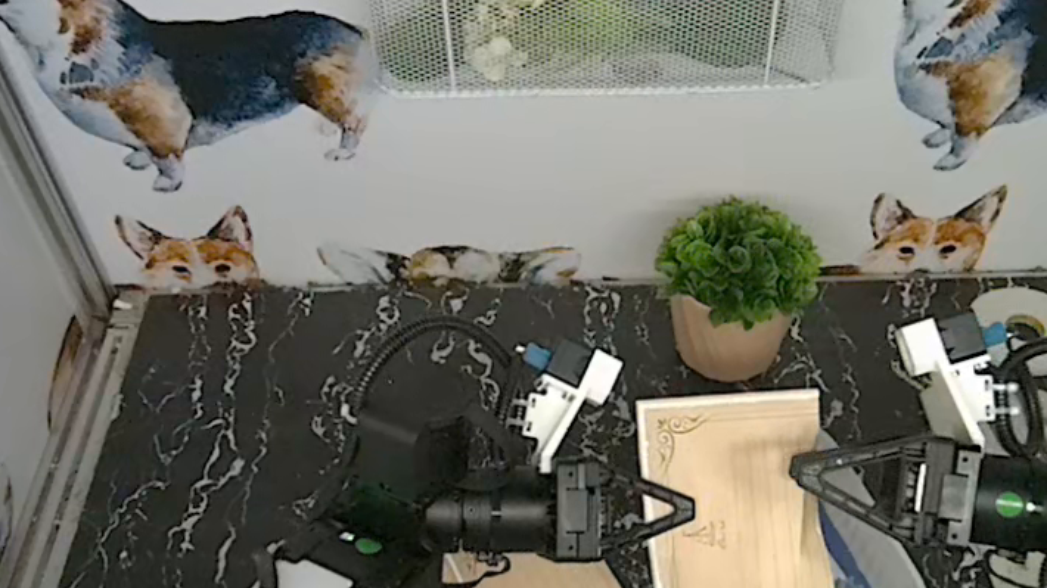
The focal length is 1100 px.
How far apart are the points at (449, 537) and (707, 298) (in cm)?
43.4
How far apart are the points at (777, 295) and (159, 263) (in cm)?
69.8
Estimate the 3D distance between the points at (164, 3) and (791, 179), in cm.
64.1
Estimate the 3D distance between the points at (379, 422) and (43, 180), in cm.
68.3
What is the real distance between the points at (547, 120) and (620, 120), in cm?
7.3
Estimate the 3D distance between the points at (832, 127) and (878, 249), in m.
0.188
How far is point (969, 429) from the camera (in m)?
0.666
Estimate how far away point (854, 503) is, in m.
0.646
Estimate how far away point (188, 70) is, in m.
1.058
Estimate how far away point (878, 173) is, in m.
1.164
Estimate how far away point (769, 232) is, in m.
1.037
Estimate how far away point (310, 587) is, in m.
0.600
